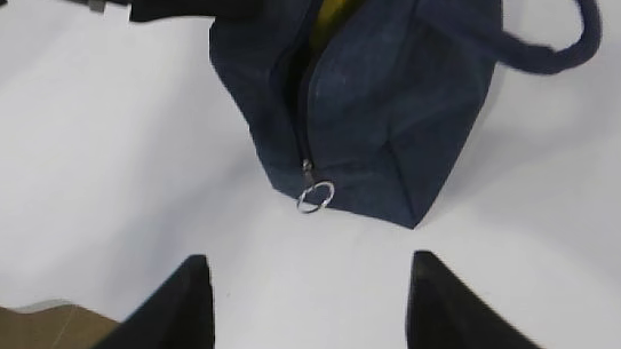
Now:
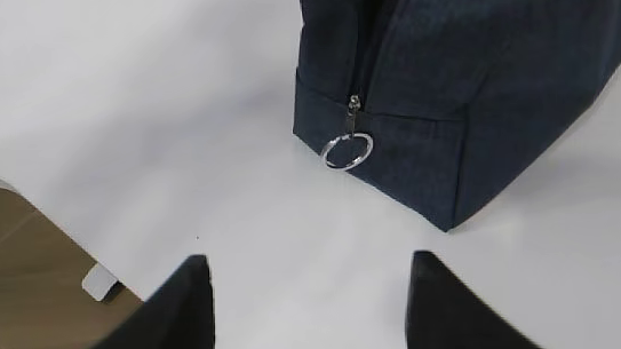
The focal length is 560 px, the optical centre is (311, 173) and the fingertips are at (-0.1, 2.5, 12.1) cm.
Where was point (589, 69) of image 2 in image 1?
[465, 88]
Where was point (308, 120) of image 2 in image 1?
[279, 182]
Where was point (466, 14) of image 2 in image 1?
[354, 96]
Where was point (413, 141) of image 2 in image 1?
[359, 177]
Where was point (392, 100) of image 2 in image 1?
[332, 157]
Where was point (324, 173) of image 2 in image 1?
[306, 216]
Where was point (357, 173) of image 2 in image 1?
[333, 206]
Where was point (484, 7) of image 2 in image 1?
[364, 88]
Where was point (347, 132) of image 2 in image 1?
[309, 185]
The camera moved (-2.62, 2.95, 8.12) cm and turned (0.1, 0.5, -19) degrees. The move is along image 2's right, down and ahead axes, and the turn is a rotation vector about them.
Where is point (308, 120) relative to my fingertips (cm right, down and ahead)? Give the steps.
In image 1: (279, 182)
Lens distortion: small
Without the rotation = (279, 182) rotated by (-0.1, -0.5, 19) degrees = (273, 171)
Disparity in y = 171 − 120 = 51 px
Pixels from centre = 171 − 173 = -2 px
Depth = (focal length × move down − pixels from centre × move ahead) ÷ disparity = (560 × 2.95 − (-2) × 8.12) ÷ 51 = (1652 − (-16.24)) ÷ 51 = 1668.24 ÷ 51 = 32.7 cm
Right of the camera = (x − centre x) × depth ÷ focal length = (308 − 311) × 32.7 ÷ 560 = -0.2 cm
Down from the camera = (y − centre y) × depth ÷ focal length = (120 − 173) × 32.7 ÷ 560 = -3.1 cm
From the fingertips = (right, down, depth) − fingertips = (-0.2, -3.1, 32.7) − (-0.1, 2.5, 12.1) = (-0.1, -5.6, 20.6) cm
Between the fingers? no
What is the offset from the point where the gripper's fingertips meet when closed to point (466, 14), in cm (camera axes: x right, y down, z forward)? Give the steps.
In image 1: (354, 96)
Lens distortion: small
Without the rotation = (354, 96) rotated by (-0.1, -0.5, 19) degrees = (372, 114)
Disparity in y = 114 − 14 = 100 px
Pixels from centre = 114 − 173 = -59 px
Depth = (focal length × move down − pixels from centre × move ahead) ÷ disparity = (560 × 2.95 − (-59) × 8.12) ÷ 100 = (1652 − (-479.08)) ÷ 100 = 2131.08 ÷ 100 = 21.3 cm
Right of the camera = (x − centre x) × depth ÷ focal length = (466 − 311) × 21.3 ÷ 560 = 5.9 cm
Down from the camera = (y − centre y) × depth ÷ focal length = (14 − 173) × 21.3 ÷ 560 = -6.0 cm
From the fingertips = (right, down, depth) − fingertips = (5.9, -6.0, 21.3) − (-0.1, 2.5, 12.1) = (6.0, -8.5, 9.2) cm
Between the fingers? no
